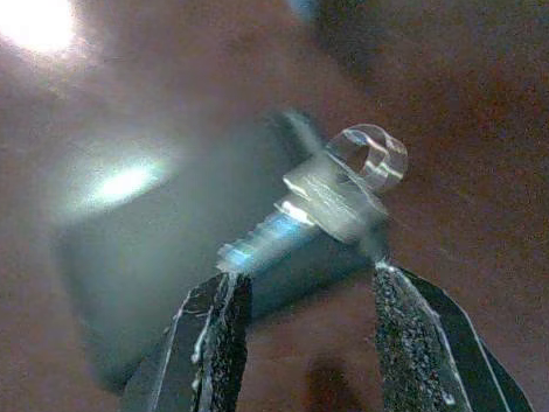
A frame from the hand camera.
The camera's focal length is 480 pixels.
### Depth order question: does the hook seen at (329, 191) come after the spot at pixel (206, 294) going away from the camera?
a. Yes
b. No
a.

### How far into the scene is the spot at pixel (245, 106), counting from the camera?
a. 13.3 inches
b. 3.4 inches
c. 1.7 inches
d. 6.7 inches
d.

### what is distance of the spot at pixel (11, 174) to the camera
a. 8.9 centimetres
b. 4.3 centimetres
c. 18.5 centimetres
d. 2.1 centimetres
c.

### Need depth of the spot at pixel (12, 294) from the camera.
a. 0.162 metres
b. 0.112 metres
a.

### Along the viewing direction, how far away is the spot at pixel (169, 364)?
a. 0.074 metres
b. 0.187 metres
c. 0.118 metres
a.

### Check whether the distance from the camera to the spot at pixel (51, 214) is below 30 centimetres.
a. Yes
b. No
a.

